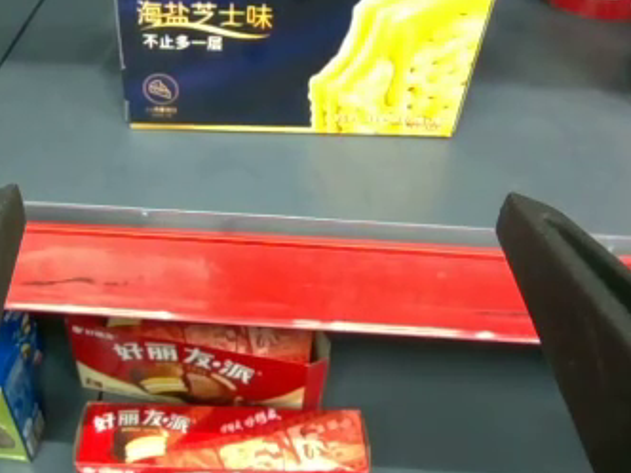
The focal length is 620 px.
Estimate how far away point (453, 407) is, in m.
0.648
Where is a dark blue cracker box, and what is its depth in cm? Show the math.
Position in the image: (310, 10)
Edge pixels: (116, 12), (491, 12)
Size in the image = 491 - 116 = 375 px
Actual size ≈ 16.8 cm
Depth = focal length × actual size / size in the image = 620 × 16.8 / 375 = 27.8 cm
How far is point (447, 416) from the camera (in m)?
0.641
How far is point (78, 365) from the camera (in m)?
0.640
